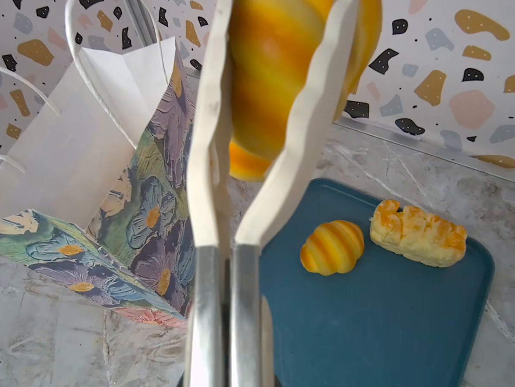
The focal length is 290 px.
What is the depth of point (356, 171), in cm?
49.1
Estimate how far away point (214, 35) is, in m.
0.096
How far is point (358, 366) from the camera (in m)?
0.351
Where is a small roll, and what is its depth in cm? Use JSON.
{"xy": [333, 248], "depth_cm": 38.4}
